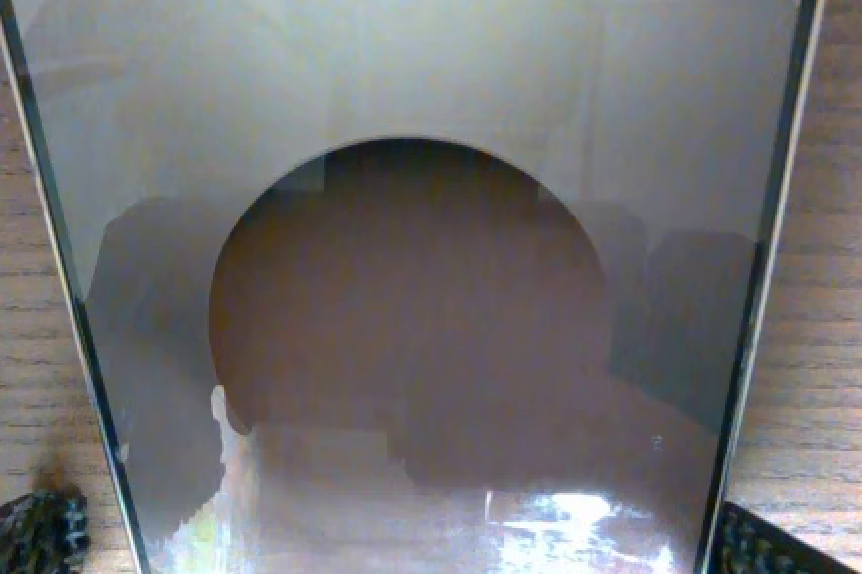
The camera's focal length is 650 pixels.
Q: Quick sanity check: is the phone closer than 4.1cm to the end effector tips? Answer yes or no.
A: no
